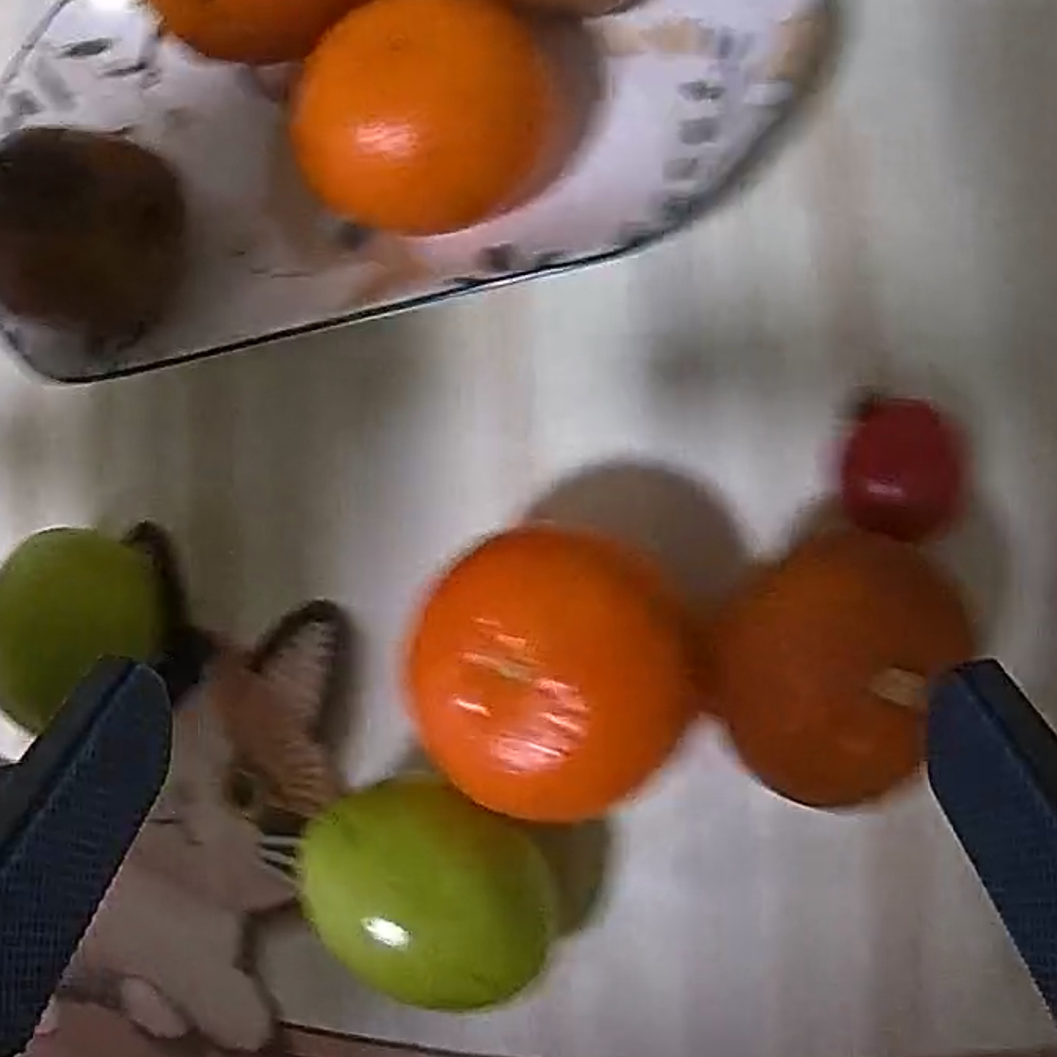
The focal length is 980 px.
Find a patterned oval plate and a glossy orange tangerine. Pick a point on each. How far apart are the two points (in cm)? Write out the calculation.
Patterned oval plate: pixel (757, 21), depth: about 22.4 cm
Glossy orange tangerine: pixel (552, 673), depth: about 18.2 cm
Difference in the image plane: about 15.4 cm
Depth difference = 22.4 - 18.2 = 4.2 cm
Straight-line distance = sqrt(difference in the image plane^2 + depth difference^2) = sqrt(15.4^2 + 4.2^2) = 16.0 cm
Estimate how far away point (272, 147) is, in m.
0.278
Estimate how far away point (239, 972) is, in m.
0.241
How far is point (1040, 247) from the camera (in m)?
0.212
